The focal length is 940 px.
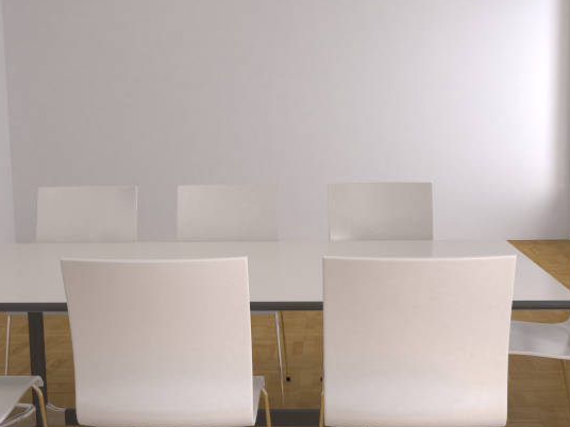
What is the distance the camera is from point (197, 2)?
8606 mm

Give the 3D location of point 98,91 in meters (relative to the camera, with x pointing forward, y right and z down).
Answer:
(8.74, -1.73, -1.13)

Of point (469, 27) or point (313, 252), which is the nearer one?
point (313, 252)

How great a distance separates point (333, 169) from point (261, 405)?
4.85m

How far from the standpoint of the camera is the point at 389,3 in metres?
8.53

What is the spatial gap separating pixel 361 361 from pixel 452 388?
9.6 inches

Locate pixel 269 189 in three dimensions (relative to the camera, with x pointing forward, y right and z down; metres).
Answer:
(4.37, -0.07, -0.11)

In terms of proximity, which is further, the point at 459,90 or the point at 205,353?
the point at 459,90

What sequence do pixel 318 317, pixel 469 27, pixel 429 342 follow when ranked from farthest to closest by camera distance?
pixel 469 27
pixel 318 317
pixel 429 342

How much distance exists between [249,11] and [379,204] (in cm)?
467

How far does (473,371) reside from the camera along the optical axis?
2413 millimetres

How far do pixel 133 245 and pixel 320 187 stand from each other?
495 centimetres

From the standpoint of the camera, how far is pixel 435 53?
28.1 feet

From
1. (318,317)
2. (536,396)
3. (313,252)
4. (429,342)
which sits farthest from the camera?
(318,317)

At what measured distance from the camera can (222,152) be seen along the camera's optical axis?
345 inches

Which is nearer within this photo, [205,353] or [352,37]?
[205,353]

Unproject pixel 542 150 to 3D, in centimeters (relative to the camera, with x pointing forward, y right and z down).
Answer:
(862, 234, -57)

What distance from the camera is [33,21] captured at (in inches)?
342

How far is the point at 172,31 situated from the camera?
865cm

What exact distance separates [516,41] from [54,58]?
166 inches

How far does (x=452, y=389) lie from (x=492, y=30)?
661 cm

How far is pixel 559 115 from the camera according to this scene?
858 cm

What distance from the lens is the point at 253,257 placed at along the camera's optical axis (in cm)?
357
